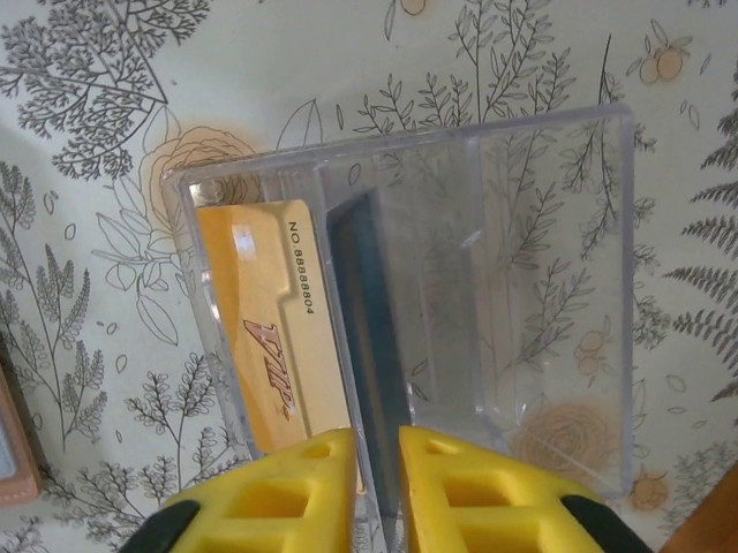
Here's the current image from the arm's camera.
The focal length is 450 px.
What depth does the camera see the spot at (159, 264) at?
151 mm
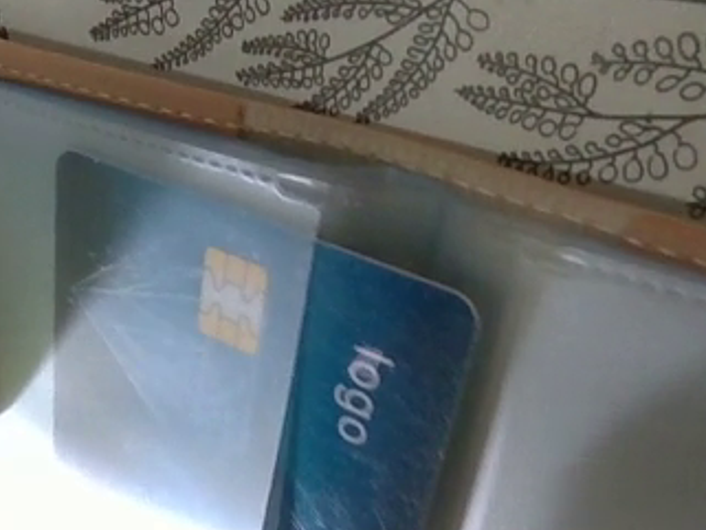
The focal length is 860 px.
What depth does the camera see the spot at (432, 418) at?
94 mm
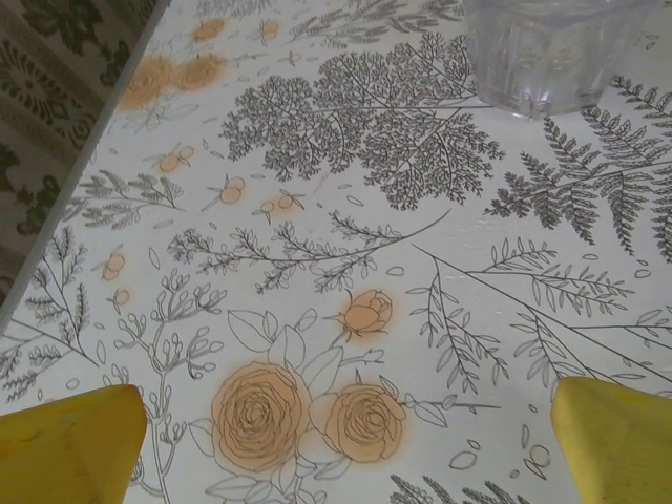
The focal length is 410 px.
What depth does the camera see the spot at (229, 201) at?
202 mm
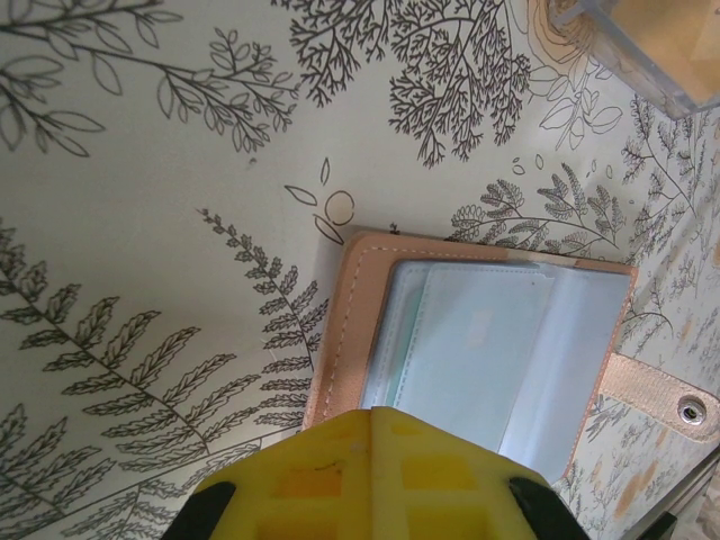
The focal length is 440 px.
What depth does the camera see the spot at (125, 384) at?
74 mm
